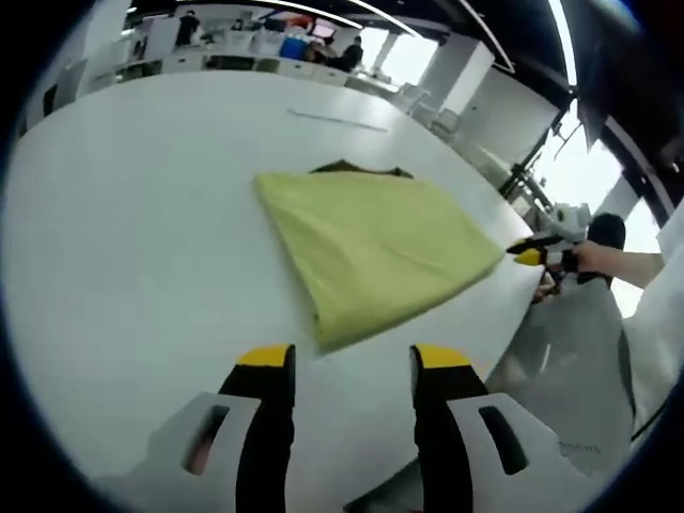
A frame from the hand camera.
Let me know whether the yellow-green garment located at (374,248) is farther from the camera than 400 mm. (yes/no)
No.

Let me know whether point (468,96) is farther from the camera than 6000 mm. (yes/no)
No.

Let me know whether point (327,73) is farther from the camera than 800 mm. (yes/no)
Yes.

Let me know whether point (385,61) is farther from the camera than 3000 mm. (yes/no)
Yes.

